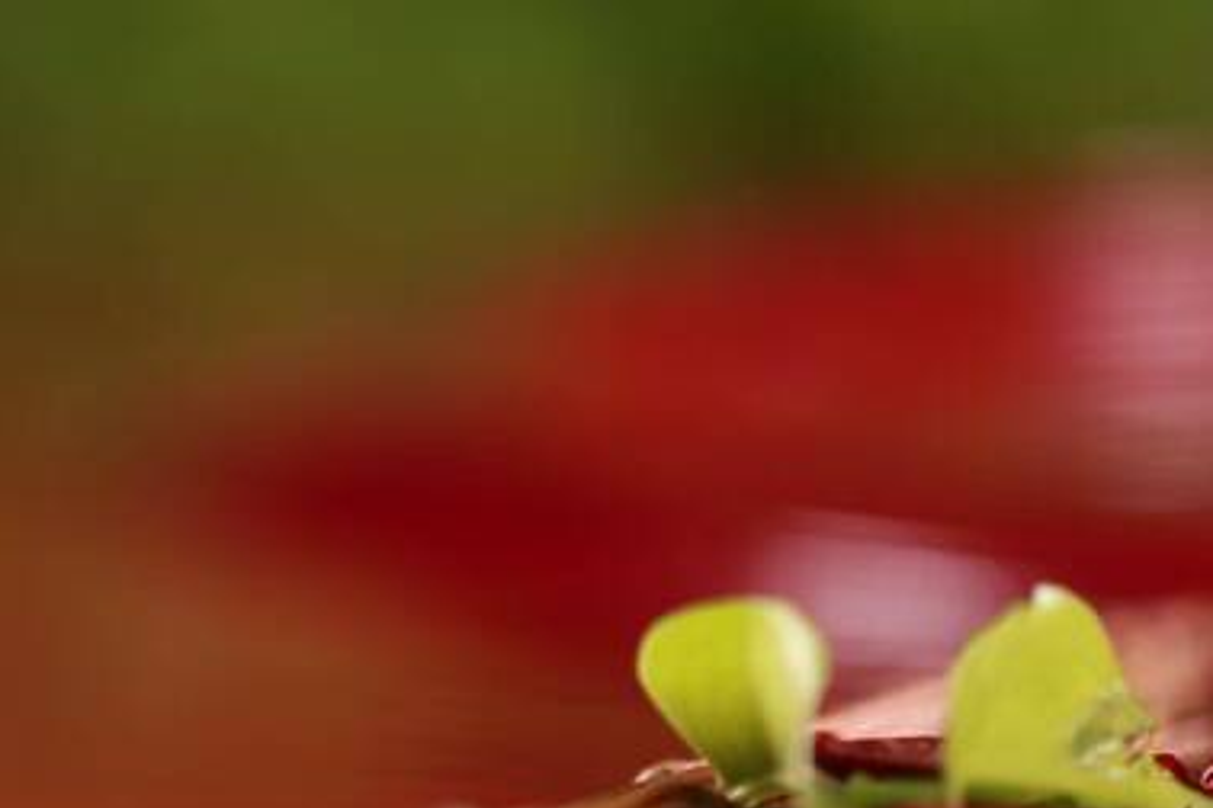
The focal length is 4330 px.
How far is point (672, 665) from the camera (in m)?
0.39
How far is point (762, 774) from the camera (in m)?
0.38
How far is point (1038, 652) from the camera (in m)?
0.38
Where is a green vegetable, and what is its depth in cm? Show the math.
Location: (739, 687)
Endpoints: (681, 610), (807, 783)
Size in pixels = √((807 − 681)² + (783 − 610)²) = 214 px
Actual size ≈ 1.9 cm
Distance from the camera = focal length × actual size / size in pixels = 4330 × 1.9 / 214 = 38.4 cm
